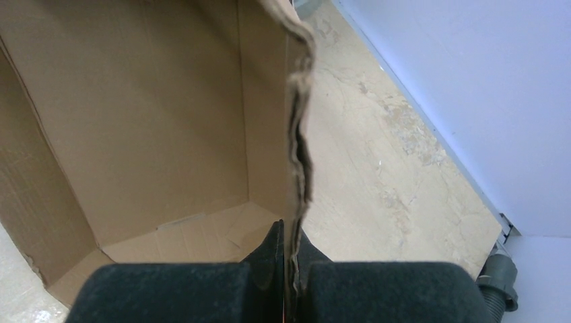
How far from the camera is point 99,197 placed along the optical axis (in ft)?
0.973

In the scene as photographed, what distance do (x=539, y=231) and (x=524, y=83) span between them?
33.3 centimetres

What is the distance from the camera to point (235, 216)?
0.381 metres

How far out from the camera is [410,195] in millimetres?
512

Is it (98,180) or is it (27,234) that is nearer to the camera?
(27,234)

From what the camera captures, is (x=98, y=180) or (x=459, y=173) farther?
(x=459, y=173)

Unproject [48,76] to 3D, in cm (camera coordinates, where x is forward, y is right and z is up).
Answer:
(23.0, -19.4, 7.0)

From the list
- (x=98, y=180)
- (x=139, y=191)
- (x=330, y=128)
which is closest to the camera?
(x=98, y=180)

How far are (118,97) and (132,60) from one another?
37 mm

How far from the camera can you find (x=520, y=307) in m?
0.506

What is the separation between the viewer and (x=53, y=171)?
0.255 metres

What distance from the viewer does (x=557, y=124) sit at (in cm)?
44.7

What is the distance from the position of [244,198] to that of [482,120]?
0.448 meters

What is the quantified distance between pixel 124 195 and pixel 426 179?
0.482m

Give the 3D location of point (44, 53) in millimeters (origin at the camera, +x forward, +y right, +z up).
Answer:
(223, -190, 86)

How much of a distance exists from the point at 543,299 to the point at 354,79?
19.57 inches

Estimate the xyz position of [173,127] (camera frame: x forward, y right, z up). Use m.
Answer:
(0.304, -0.122, 0.039)

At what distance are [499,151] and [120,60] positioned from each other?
61.2 centimetres

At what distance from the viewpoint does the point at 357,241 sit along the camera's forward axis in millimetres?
452

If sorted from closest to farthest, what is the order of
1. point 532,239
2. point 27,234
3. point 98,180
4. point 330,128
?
point 27,234
point 98,180
point 330,128
point 532,239

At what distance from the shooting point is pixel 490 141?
0.538 m

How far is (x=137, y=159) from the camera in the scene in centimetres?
30.0

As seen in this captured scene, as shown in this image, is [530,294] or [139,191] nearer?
[139,191]
